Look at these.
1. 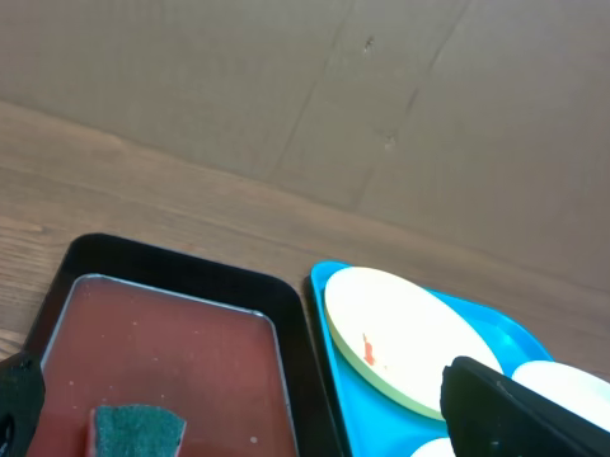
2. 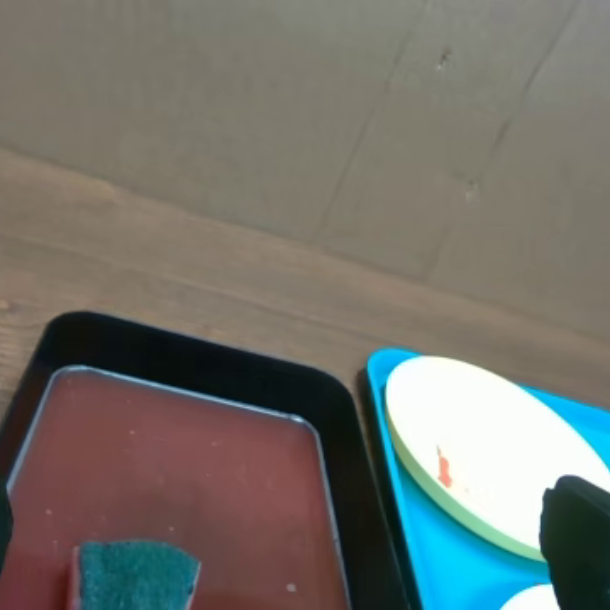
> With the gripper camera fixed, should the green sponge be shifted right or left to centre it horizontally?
right
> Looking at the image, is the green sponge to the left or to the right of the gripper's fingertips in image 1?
left
